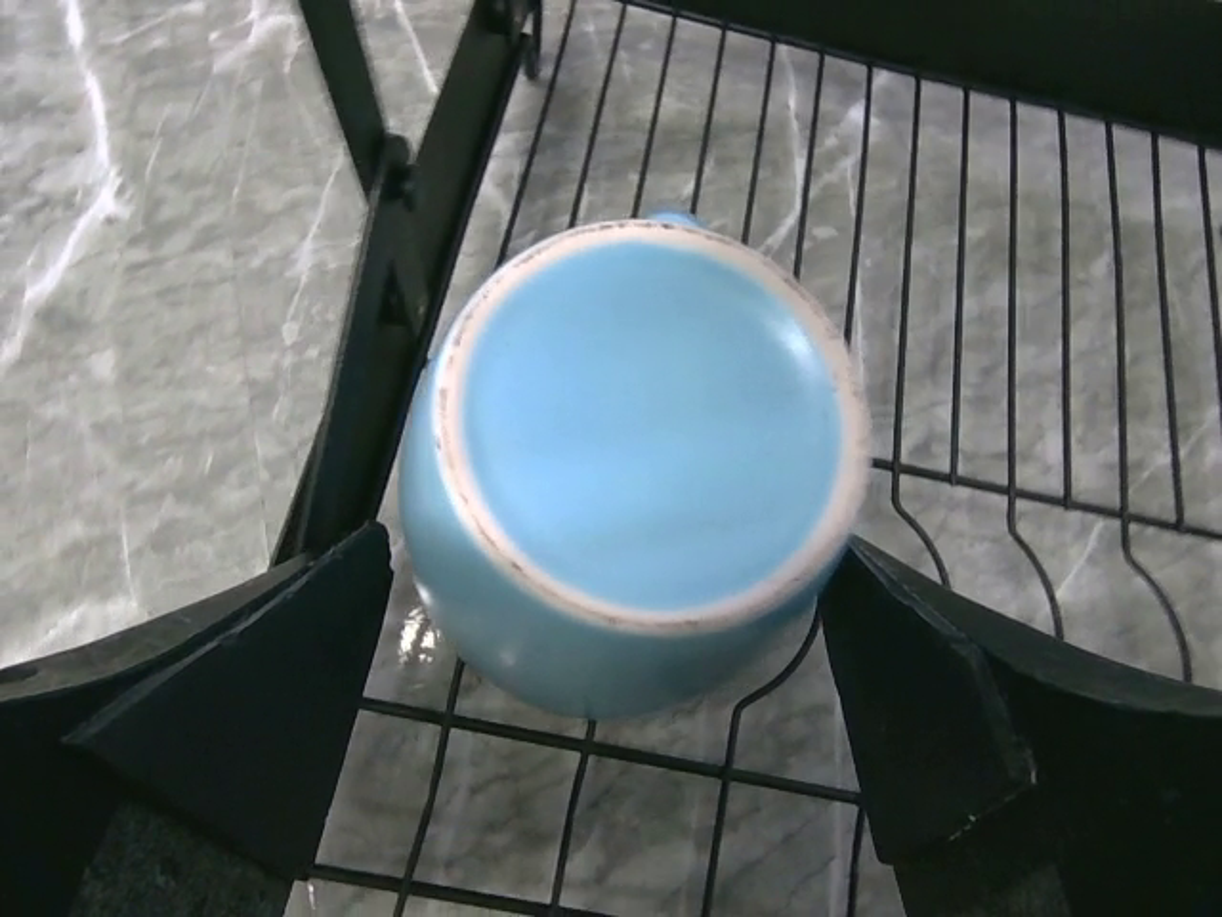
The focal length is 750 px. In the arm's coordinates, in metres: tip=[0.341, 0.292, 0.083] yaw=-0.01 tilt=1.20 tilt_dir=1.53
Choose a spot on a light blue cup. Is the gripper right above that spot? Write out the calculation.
Light blue cup: at (640, 449)
Where the gripper would land: (599, 547)
Offset right in the picture ≈ 0.003 m
Offset up in the picture ≈ 0.001 m
Picture right, in the arm's axes = (cos(yaw), sin(yaw)) = (cos(-0.01), sin(-0.01)) = (1.000, -0.010)
Picture up, in the arm's axes = (-sin(yaw), cos(yaw)) = (0.010, 1.000)
Move = offset right × picture right + offset up × picture up = 0.003 × (1.000, -0.010) + 0.001 × (0.010, 1.000) = (0.003, 0.001) m
Target = tip + move = (0.341, 0.292) + (0.003, 0.001) = (0.344, 0.293) m
Distance to move = √(0.003² + 0.001²) = 0.003 m
Lined up (within 0.02 m)? 0.003 < 0.02, so yes
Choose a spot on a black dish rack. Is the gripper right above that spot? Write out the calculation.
Black dish rack: at (1070, 501)
Where the gripper would land: (599, 547)
Offset right in the picture ≈ 0.157 m
Offset up in the picture ≈ 0.034 m
Picture right, in the arm's axes = (cos(yaw), sin(yaw)) = (cos(-0.01), sin(-0.01)) = (1.000, -0.010)
Picture up, in the arm's axes = (-sin(yaw), cos(yaw)) = (0.010, 1.000)
Move = offset right × picture right + offset up × picture up = 0.157 × (1.000, -0.010) + 0.034 × (0.010, 1.000) = (0.157, 0.032) m
Target = tip + move = (0.341, 0.292) + (0.157, 0.032) = (0.498, 0.324) m
Distance to move = √(0.157² + 0.032²) = 0.160 m
Lined up (within 0.02 m)? 0.160 ≥ 0.02, so no
